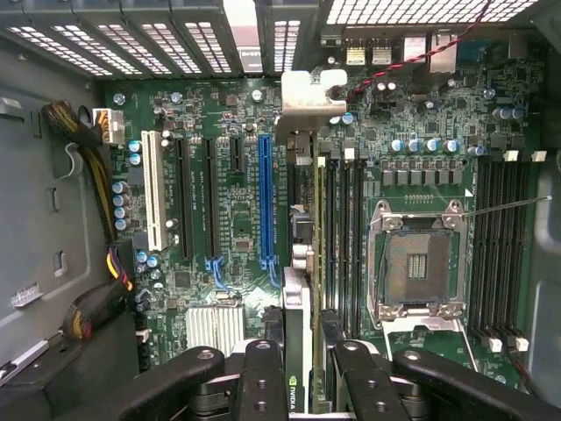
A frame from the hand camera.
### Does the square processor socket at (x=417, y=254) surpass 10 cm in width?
nope

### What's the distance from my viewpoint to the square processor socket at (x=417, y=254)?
In camera coordinates, the square processor socket at (x=417, y=254) has a depth of 0.267 m.

